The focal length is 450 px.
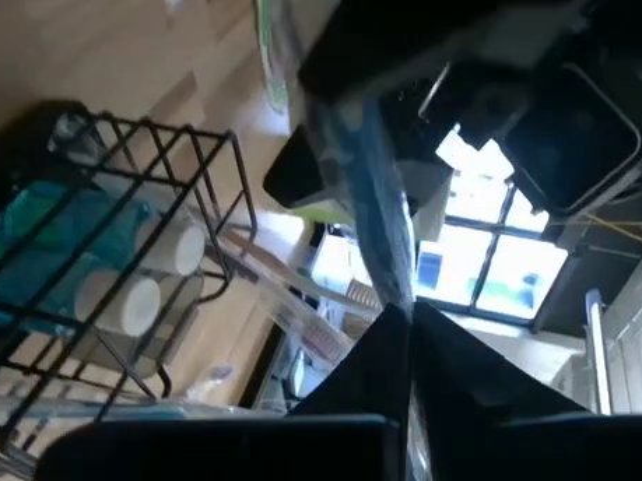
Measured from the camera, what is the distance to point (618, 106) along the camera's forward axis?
0.15 metres

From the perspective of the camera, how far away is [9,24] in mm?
222

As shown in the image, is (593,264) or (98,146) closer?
(98,146)

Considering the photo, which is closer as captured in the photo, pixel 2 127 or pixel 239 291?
pixel 2 127

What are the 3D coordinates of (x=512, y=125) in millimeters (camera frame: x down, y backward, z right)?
(-50, -187, 83)

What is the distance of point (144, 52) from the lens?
31.0cm

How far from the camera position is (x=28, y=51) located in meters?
0.23

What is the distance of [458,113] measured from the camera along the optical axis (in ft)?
0.60

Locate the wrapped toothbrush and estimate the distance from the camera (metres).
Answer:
(393, 288), 0.102 metres

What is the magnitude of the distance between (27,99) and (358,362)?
240mm

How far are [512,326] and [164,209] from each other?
4.84 meters

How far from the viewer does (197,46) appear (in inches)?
14.45

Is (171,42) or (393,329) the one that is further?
(171,42)

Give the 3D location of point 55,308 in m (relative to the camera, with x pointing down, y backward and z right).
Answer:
(0.024, -0.173, -0.095)

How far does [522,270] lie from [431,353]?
15.036ft

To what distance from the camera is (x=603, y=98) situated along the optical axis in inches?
6.23

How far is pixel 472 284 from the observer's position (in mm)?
4480

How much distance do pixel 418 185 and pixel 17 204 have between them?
175 mm
